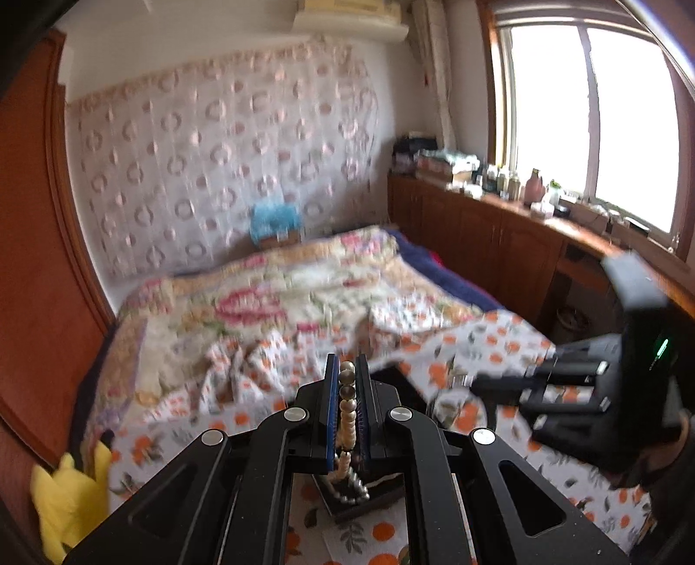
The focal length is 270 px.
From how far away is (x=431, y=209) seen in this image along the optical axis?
174.1 cm

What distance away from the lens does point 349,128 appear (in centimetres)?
172.4

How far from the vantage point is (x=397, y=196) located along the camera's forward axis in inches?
81.01

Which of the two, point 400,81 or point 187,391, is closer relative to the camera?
point 187,391

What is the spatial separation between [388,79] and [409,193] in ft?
3.333

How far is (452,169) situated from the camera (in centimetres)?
144.1

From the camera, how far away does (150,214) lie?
1.439 metres

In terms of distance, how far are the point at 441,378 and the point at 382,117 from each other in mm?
2120

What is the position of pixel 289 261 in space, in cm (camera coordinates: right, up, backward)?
(-27.2, 16.1, -124.5)

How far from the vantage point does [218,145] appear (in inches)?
56.77

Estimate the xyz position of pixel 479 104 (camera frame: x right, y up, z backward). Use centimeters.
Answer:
(96.2, 137.9, -138.8)

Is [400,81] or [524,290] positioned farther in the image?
[400,81]

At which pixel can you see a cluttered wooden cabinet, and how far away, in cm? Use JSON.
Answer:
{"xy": [500, 217], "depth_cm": 124.0}

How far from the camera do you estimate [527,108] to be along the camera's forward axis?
1.177 metres

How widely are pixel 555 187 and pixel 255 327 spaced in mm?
1698

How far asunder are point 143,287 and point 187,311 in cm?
34.5

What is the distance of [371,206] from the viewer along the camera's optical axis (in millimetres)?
2131

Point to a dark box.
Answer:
(348, 506)

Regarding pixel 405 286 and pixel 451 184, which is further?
pixel 451 184
